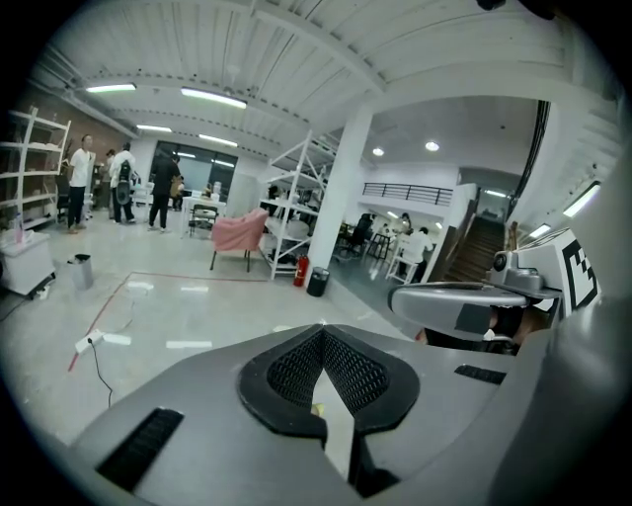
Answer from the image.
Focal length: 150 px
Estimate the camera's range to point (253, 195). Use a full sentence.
The estimated depth of point (253, 195) from the camera is 206 inches.
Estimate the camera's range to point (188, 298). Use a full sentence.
The estimated depth of point (188, 298) from the camera is 41 inches.
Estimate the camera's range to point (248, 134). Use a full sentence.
The estimated depth of point (248, 134) from the camera is 137 inches.
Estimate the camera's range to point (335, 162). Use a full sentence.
The estimated depth of point (335, 162) from the camera is 69 inches.
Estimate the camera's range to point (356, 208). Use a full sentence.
The estimated depth of point (356, 208) from the camera is 320 inches.
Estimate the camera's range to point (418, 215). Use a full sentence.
The estimated depth of point (418, 215) from the camera is 244 inches.
